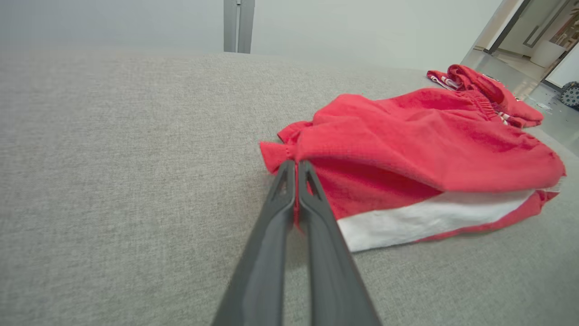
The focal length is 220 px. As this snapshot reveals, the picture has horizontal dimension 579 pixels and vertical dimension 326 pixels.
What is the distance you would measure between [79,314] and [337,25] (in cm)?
79.1

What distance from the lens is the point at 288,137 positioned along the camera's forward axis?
0.594 feet

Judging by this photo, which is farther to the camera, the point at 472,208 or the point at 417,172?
the point at 472,208

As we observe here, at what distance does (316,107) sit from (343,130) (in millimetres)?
126

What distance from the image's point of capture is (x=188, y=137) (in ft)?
0.602

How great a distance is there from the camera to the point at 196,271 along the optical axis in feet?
0.398

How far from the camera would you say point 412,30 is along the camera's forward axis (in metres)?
0.769

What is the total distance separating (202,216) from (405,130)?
151 millimetres

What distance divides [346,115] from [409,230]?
0.309 feet

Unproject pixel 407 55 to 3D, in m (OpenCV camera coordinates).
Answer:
(0.456, -0.391, 0.841)

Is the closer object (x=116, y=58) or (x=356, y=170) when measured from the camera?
(x=356, y=170)

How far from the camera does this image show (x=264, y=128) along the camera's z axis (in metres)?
0.212

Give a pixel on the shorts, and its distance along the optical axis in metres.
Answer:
(420, 149), 0.151 metres

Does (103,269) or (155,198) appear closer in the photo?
(103,269)

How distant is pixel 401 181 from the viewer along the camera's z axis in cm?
14.6

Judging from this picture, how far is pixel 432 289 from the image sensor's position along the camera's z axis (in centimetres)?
14.7

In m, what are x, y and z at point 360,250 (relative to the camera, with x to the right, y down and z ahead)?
(0.049, 0.065, 0.151)

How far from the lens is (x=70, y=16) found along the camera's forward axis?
0.459 meters
